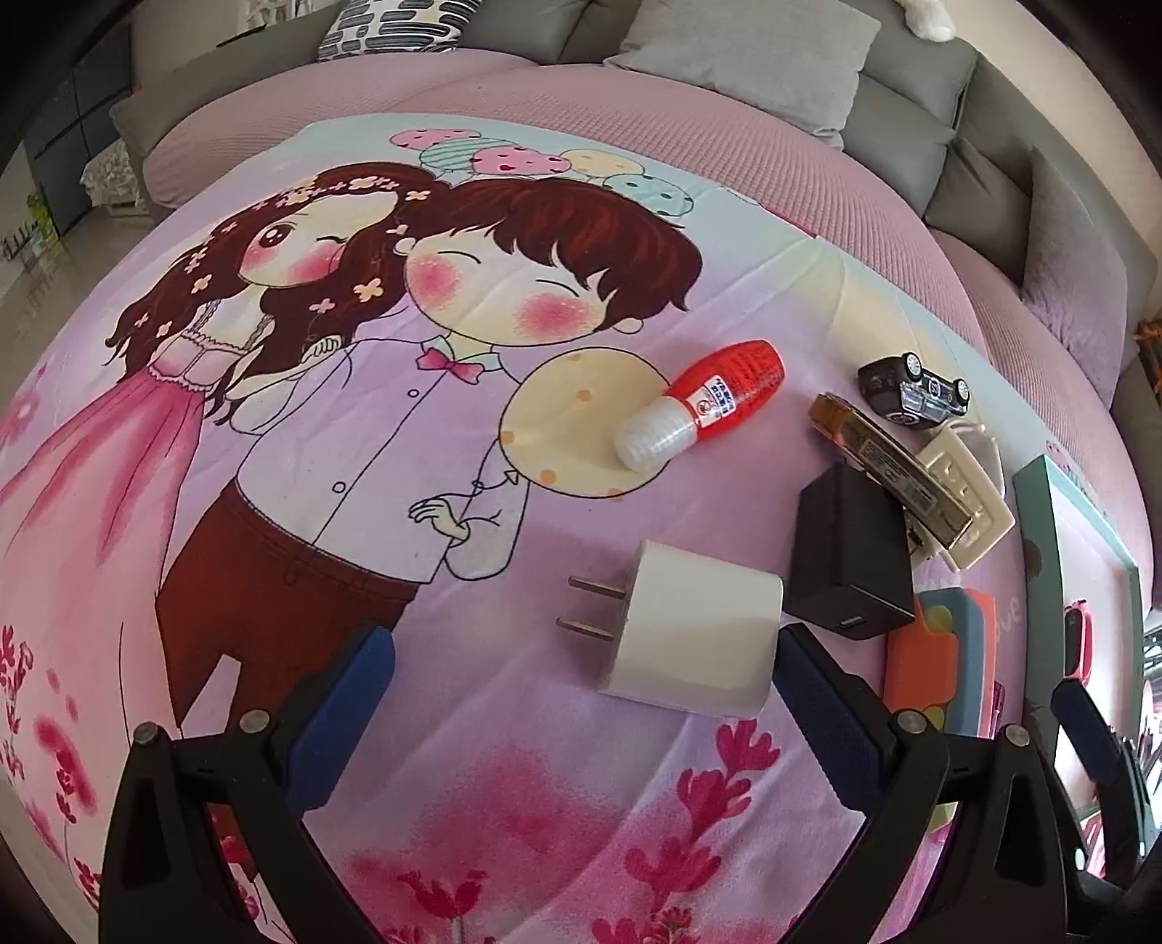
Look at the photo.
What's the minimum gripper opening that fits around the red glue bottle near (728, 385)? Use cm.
2.4

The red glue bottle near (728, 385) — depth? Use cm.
14.7

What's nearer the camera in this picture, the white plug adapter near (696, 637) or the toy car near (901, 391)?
white plug adapter

